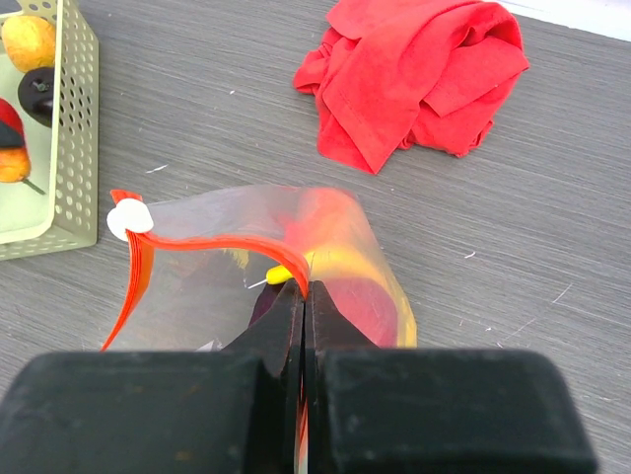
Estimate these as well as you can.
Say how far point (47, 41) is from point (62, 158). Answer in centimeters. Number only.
17.8
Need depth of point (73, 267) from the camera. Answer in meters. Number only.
0.396
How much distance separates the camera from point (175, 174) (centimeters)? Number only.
42.1
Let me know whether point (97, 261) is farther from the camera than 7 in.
Yes
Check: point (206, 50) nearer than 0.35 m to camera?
No
